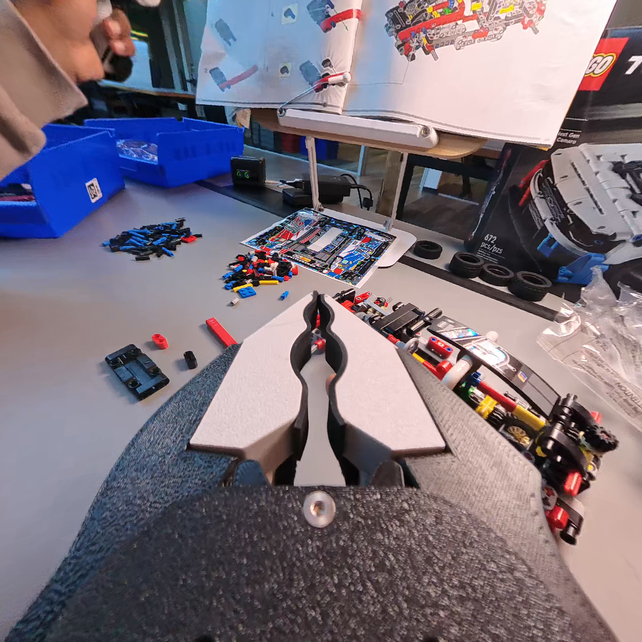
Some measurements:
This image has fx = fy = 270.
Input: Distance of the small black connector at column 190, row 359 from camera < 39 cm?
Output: Yes.
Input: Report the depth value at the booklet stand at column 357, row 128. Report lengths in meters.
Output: 0.332
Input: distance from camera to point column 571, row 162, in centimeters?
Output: 31.5
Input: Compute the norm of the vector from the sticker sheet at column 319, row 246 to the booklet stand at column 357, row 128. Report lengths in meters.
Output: 0.158
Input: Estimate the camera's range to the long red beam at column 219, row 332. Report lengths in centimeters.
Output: 25.5
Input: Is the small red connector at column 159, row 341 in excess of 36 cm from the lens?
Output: No.
